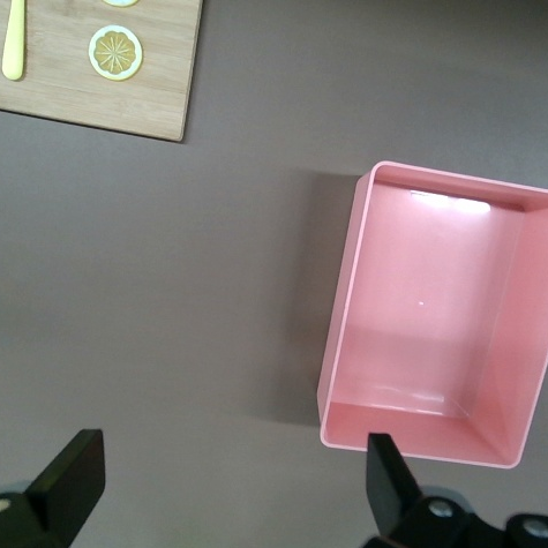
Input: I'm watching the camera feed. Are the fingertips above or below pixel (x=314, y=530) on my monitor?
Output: Above.
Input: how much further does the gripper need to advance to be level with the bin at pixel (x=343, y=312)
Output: 0.333m.
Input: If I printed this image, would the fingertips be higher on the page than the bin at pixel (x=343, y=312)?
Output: No.
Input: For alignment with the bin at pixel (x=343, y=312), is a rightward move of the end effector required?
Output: Yes.
